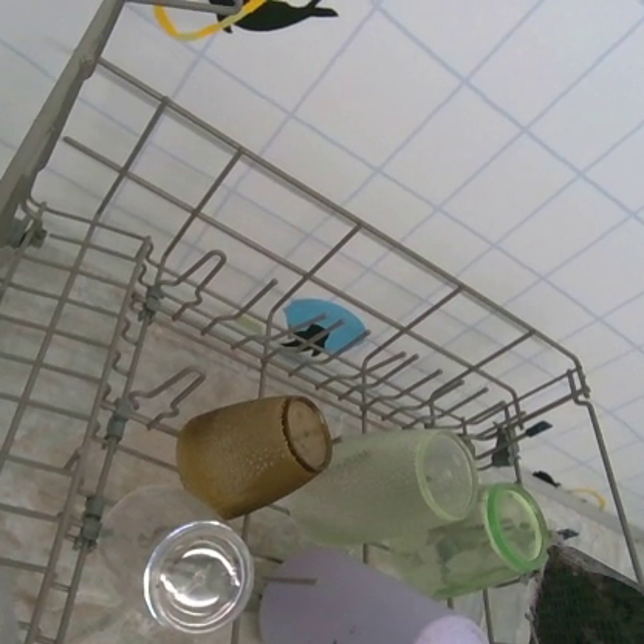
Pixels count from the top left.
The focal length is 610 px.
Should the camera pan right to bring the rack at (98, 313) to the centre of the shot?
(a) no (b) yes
(a)
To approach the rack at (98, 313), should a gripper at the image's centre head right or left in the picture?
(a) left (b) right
(a)
